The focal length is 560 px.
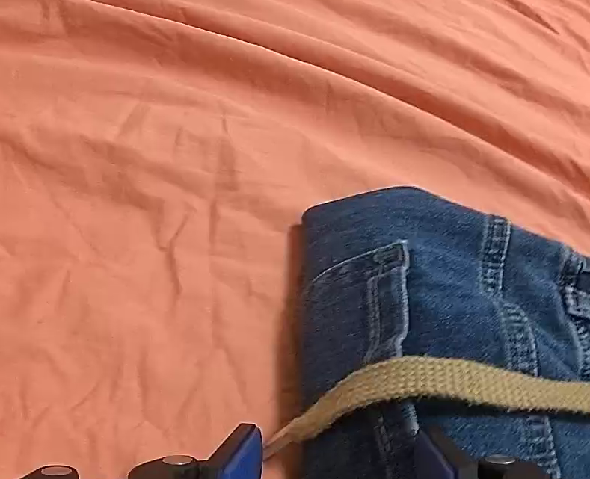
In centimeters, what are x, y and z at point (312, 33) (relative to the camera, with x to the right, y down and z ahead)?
(1.2, -16.9, 42.7)

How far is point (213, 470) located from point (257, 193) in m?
0.208

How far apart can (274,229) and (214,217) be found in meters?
0.031

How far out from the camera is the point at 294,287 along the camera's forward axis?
0.874 feet

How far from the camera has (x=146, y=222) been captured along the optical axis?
10.58 inches

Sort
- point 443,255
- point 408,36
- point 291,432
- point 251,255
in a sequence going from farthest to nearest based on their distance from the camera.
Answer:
point 408,36
point 251,255
point 443,255
point 291,432

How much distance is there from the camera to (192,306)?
0.248 metres

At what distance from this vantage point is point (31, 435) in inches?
7.37

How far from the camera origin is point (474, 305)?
200 millimetres

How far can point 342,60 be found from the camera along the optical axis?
0.391 m

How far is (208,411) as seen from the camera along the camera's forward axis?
0.217 metres

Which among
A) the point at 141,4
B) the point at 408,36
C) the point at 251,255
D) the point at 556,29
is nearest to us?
the point at 251,255

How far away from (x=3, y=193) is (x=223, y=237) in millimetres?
119

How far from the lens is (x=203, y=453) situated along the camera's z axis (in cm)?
20.3

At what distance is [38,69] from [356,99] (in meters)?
0.209

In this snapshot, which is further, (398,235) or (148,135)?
(148,135)

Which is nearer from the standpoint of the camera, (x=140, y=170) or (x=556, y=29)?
(x=140, y=170)

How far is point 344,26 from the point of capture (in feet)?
1.504

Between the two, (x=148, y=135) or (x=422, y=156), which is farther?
(x=422, y=156)

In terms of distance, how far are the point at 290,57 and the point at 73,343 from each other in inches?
9.34

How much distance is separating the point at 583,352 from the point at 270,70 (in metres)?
0.258

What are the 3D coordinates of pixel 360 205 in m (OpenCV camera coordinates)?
(0.030, -0.016, 0.255)

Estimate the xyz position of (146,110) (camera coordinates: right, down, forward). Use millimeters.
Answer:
(-88, -77, 313)
